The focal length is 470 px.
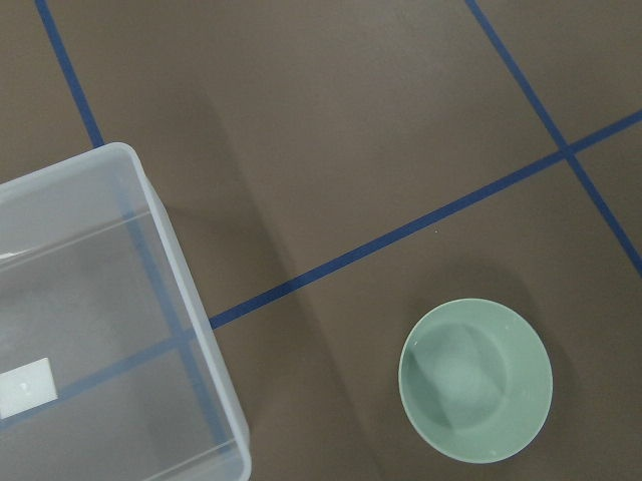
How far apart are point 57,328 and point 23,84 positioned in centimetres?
23.6

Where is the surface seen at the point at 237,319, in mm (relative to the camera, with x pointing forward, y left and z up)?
(396, 71, -64)

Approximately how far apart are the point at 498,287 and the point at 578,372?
3.85 inches

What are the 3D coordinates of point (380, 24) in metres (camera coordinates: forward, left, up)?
(0.476, -0.060, 0.223)

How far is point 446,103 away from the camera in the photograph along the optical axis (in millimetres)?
457

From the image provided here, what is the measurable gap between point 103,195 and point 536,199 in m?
0.381

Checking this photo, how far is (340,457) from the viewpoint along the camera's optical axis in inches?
14.70

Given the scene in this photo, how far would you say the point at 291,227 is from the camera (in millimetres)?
418

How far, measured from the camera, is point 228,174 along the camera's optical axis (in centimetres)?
42.7

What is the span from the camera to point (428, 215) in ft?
1.404

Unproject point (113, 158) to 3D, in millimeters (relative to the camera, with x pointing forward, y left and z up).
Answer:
(331, 147, 60)

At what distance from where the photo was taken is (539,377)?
0.374 m

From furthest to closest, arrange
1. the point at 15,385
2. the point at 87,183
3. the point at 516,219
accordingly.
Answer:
the point at 516,219
the point at 15,385
the point at 87,183

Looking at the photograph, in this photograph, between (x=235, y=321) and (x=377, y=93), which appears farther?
(x=377, y=93)

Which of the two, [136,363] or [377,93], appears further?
[377,93]

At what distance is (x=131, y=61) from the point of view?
45.1 cm

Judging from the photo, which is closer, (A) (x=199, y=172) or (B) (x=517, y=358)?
(B) (x=517, y=358)

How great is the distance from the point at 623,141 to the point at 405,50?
0.763 feet

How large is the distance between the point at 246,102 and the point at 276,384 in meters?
0.261

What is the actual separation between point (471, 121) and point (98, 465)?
1.451 feet

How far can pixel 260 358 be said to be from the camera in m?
0.389

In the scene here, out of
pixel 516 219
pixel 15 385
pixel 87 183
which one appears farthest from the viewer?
pixel 516 219

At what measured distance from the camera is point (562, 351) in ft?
1.329
